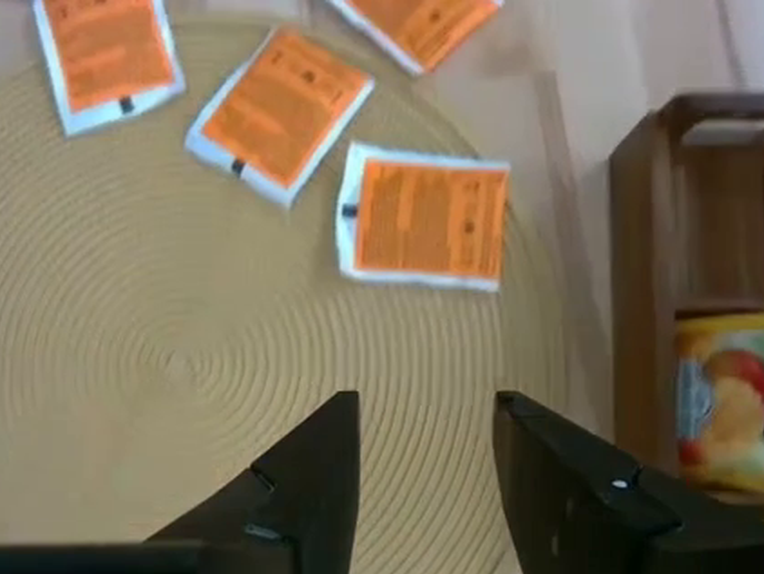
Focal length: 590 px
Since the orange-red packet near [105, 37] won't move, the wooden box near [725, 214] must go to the left in the image to meet it.
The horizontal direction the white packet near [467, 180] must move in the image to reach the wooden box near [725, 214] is right.
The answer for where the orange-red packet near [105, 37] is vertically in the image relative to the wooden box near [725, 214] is up.
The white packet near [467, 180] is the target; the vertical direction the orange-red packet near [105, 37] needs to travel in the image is down.
